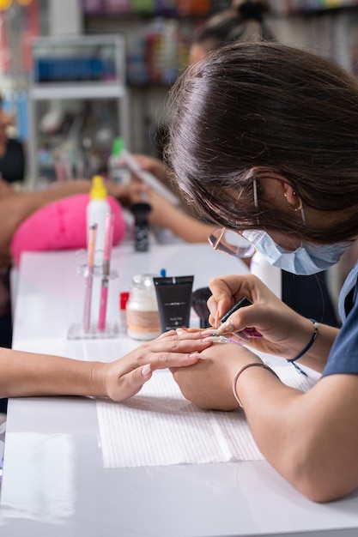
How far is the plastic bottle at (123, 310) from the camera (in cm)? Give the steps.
Endpoints: (124, 291), (123, 333)
Real span ≈ 8.2 cm
Apparent span = √((124 - 123)² + (333 - 291)²) = 42 px
Focal length ≈ 760 px
Depth = focal length · real span / apparent span = 760 · 8.2 / 42 = 148.4 cm
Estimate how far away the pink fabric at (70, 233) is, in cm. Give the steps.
Endpoints: (10, 245), (125, 222)
Real span ≈ 34.8 cm
Apparent span = √((125 - 10)² + (245 - 222)²) = 117 px
Depth = focal length · real span / apparent span = 760 · 34.8 / 117 = 226.1 cm
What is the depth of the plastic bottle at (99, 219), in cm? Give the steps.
Endpoints: (105, 187), (94, 265)
Real span ≈ 21.5 cm
Apparent span = √((105 - 94)² + (265 - 187)²) = 79 px
Depth = focal length · real span / apparent span = 760 · 21.5 / 79 = 206.8 cm
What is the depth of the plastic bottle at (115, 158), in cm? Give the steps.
Endpoints: (116, 136), (125, 184)
Real span ≈ 21.0 cm
Apparent span = √((125 - 116)² + (184 - 136)²) = 49 px
Depth = focal length · real span / apparent span = 760 · 21.0 / 49 = 325.7 cm
